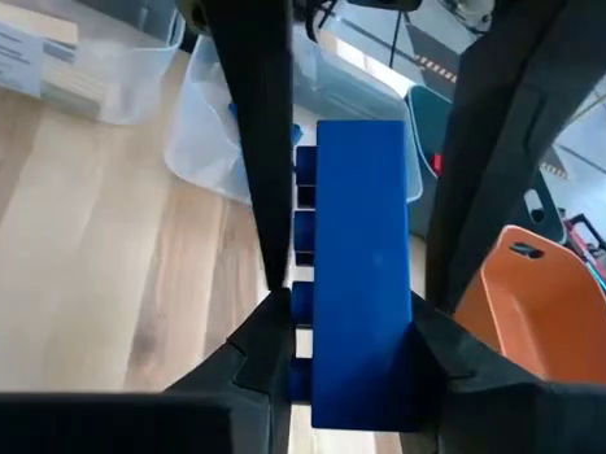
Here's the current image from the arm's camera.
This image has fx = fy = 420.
> What's the actual width across the blue block seen at (363,393)? (Unit: m) Return JSON.
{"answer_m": 0.019}
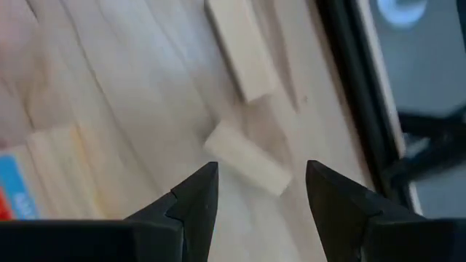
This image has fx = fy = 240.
> What's the actual width across the pale wooden block seen at (228,145)? (Unit: m) Return JSON.
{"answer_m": 0.024}
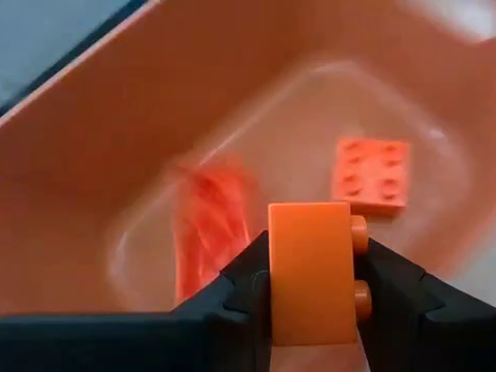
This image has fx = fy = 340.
> What's the actual width across the orange block seen at (371,169)? (Unit: m) Return JSON.
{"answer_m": 0.034}
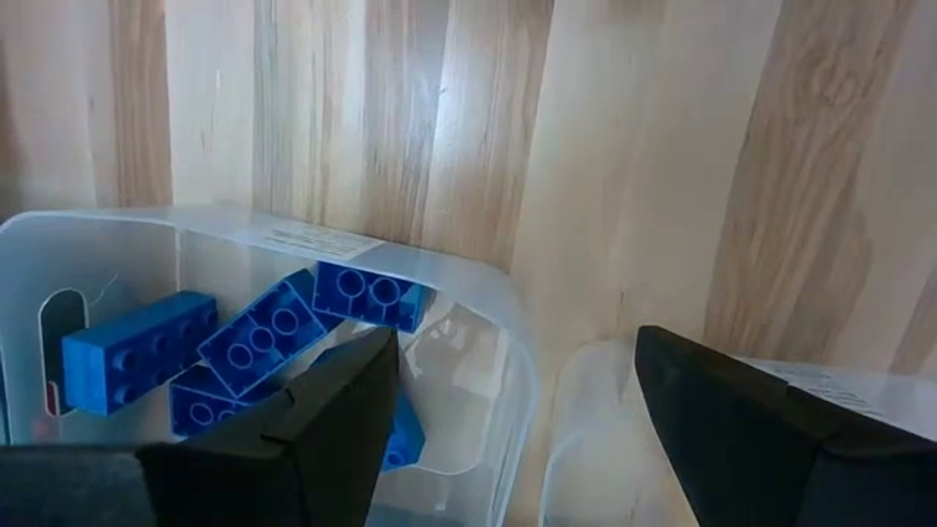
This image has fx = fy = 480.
> What's the actual width across the blue brick seen at (278,327)? (Unit: m) Return JSON.
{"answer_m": 0.032}
